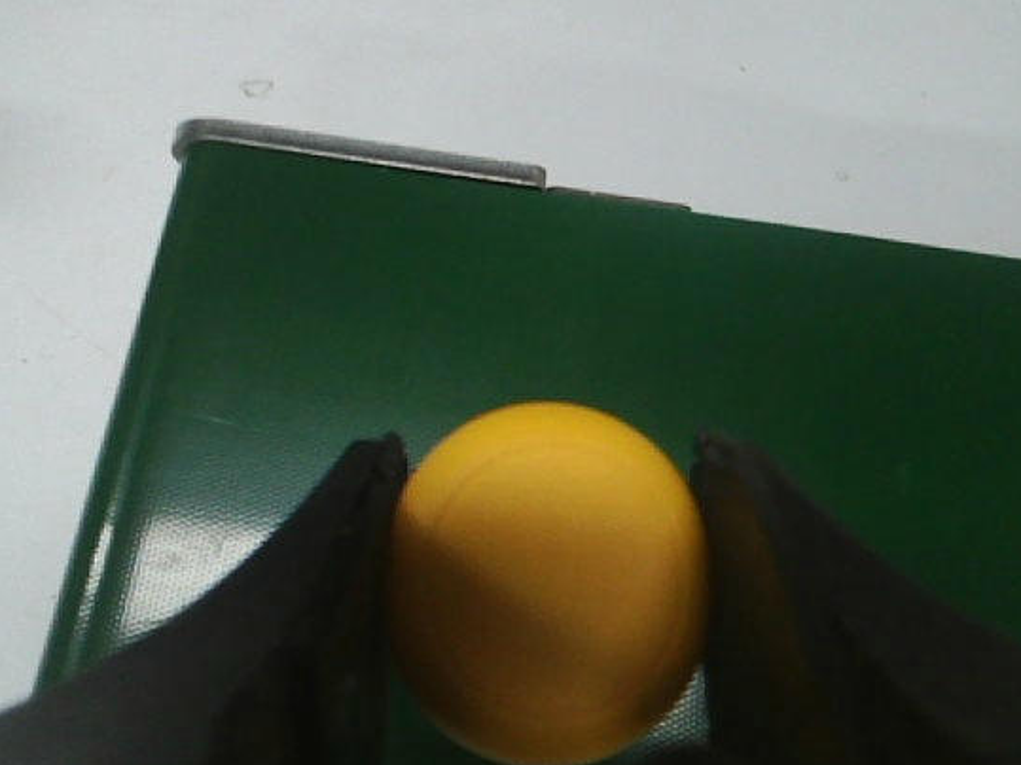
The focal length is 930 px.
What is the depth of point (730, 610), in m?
0.10
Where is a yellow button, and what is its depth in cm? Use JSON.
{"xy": [548, 559], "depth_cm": 10.6}
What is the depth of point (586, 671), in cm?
10.2
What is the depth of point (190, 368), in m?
0.18
